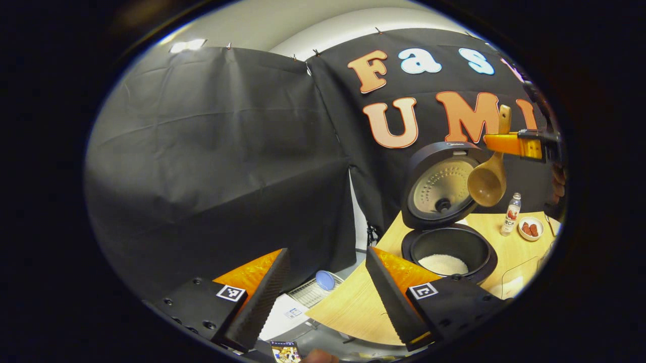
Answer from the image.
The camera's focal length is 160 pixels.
Out of the cooker seen at (449, 247) and the spot at (318, 153), which one is the farther away? Use a full sentence. Of the cooker seen at (449, 247) and the spot at (318, 153), the camera is farther from the spot at (318, 153).
Which is farther out, the spot at (415, 212) or the spot at (276, 107)? Use a full sentence. From the camera's viewpoint, the farther of the spot at (415, 212) and the spot at (276, 107) is the spot at (276, 107).
Checking: how far is the spot at (240, 247) from my camera right now? Tell me briefly. The spot at (240, 247) is at a depth of 52.5 cm.
The spot at (240, 247) to the cooker seen at (449, 247), how far? Use a full sentence. Measured point to point, the spot at (240, 247) and the cooker seen at (449, 247) are 71.4 cm apart.
Which is the far one, the spot at (204, 150) or the spot at (259, 148)? Use a full sentence. Of the spot at (204, 150) and the spot at (259, 148), the more distant from the viewpoint is the spot at (259, 148).
